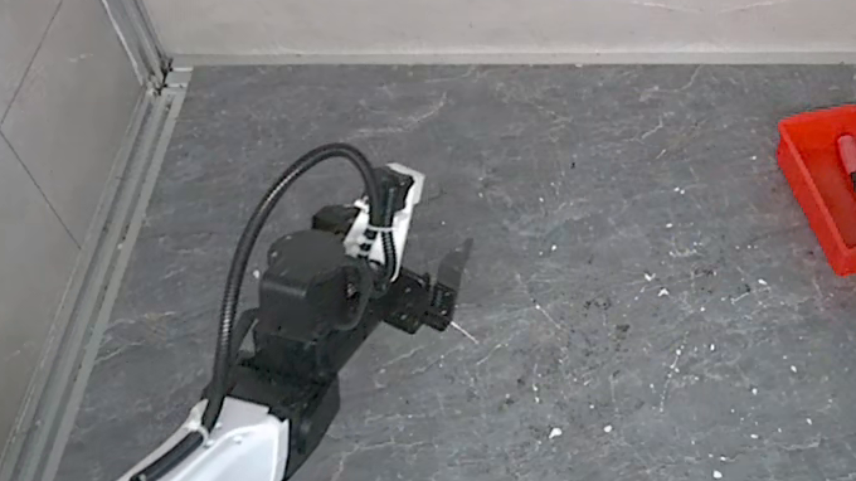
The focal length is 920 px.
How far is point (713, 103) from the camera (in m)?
1.193
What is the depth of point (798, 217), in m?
1.071
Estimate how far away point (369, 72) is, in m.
1.227
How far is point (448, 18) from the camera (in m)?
1.222
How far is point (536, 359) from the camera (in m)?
0.957
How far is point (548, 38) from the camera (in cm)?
126.4
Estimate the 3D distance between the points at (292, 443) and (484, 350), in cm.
35.7
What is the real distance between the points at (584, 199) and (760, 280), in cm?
22.4
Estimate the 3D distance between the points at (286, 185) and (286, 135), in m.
0.572
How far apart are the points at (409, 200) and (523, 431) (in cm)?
29.9
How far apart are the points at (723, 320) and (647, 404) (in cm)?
13.1
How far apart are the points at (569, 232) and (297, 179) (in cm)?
48.9
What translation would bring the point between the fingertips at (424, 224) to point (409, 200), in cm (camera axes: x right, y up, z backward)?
0.2, 3.0, 10.9
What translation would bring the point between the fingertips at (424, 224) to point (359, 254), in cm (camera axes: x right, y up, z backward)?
-3.5, -1.2, 12.8
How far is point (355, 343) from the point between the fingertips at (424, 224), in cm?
16.6
